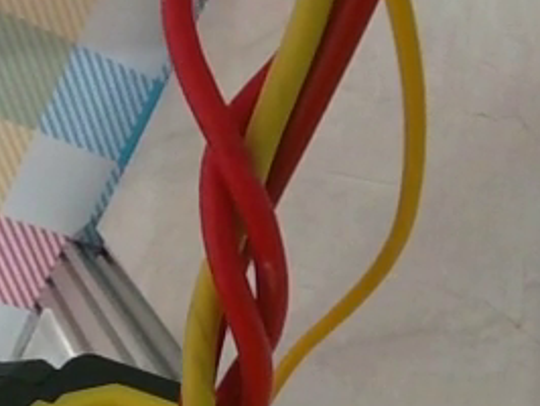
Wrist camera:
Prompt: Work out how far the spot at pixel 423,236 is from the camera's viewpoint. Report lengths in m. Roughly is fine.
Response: 0.43 metres

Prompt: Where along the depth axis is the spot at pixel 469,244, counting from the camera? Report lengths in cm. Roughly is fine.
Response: 40 centimetres

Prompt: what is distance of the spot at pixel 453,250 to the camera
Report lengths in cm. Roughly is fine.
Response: 41 centimetres

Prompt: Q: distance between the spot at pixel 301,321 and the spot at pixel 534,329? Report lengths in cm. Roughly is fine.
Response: 15 centimetres

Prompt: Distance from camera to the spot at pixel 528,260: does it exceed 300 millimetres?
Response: Yes

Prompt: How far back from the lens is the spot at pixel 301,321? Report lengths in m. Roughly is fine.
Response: 0.47 metres

